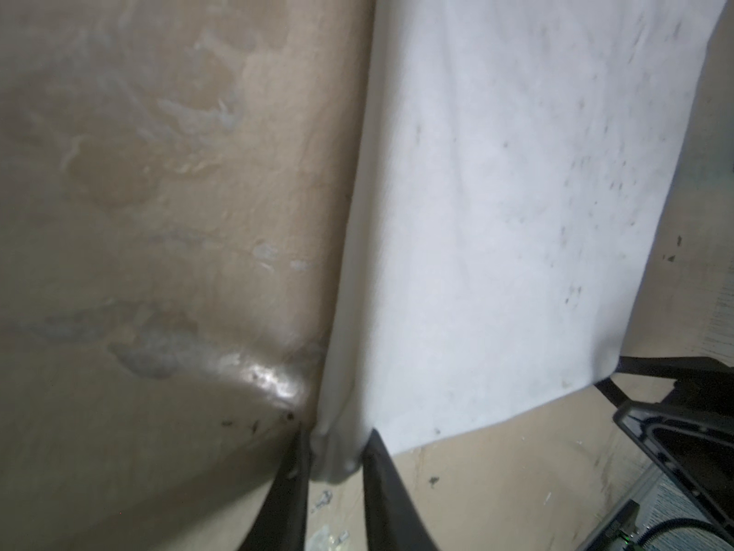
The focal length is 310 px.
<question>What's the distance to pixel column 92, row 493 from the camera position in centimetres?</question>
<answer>6.4</answer>
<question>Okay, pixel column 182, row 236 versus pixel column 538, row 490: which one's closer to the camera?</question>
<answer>pixel column 182, row 236</answer>
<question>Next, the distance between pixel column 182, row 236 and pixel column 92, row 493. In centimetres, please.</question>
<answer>5.7</answer>
